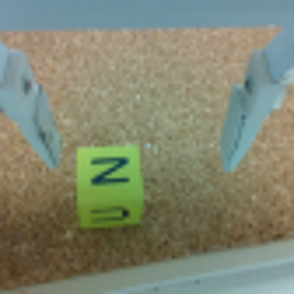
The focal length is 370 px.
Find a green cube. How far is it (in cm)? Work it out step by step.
Position in the image: (110, 187)
Edge pixels: (110, 148), (110, 225)
Span in the image = 225 - 148 = 77 px
Actual span ≈ 4.4 cm
Depth = focal length × actual span / span in the image = 370 × 4.4 / 77 = 21.1 cm
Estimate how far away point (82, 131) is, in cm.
25.5
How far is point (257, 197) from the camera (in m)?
0.233
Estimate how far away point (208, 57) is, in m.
0.304
